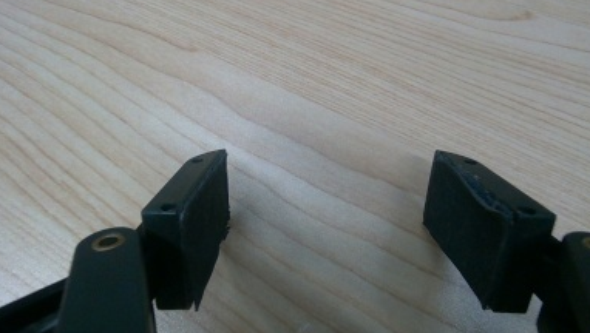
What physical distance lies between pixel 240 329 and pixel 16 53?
155 millimetres

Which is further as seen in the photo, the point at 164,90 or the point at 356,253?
the point at 164,90

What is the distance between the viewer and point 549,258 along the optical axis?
0.208 feet

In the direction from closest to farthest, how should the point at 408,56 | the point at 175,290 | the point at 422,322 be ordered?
1. the point at 175,290
2. the point at 422,322
3. the point at 408,56

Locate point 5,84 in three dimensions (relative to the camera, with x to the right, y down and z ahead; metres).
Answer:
(-0.122, -0.035, 0.139)

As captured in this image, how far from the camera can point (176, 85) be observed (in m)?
0.136

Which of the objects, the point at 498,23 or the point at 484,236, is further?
the point at 498,23

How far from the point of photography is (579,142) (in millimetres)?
119

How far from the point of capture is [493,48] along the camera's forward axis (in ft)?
0.465

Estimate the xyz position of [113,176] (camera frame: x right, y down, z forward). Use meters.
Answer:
(-0.064, 0.003, 0.117)

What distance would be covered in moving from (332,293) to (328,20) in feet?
0.386

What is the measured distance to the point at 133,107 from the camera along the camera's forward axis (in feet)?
0.431

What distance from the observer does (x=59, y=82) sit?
0.139 meters

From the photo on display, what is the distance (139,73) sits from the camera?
14.0cm

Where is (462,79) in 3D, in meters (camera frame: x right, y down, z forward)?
(0.068, -0.035, 0.134)

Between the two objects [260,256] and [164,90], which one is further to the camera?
[164,90]

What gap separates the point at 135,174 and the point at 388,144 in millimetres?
90

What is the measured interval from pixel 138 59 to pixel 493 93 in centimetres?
14.7

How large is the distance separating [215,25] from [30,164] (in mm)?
93

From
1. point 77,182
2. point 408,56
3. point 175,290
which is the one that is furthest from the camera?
point 408,56

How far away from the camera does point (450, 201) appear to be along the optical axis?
0.081m

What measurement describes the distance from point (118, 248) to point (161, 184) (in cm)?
5.6

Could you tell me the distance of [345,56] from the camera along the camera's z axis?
14.2cm
